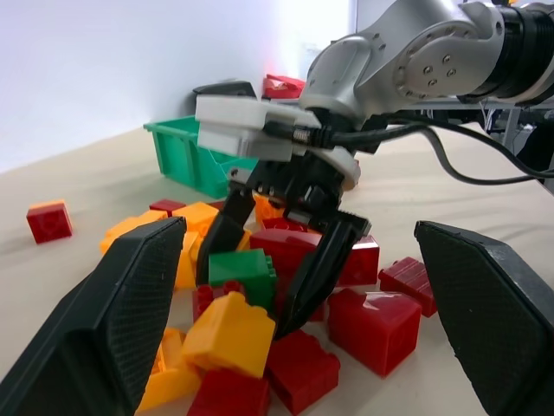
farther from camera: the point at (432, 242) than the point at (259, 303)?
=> no
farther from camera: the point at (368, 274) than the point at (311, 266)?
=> yes
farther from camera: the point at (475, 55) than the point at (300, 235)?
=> no
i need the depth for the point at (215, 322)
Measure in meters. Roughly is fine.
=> 0.16 m
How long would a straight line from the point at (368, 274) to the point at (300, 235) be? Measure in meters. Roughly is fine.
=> 0.06 m
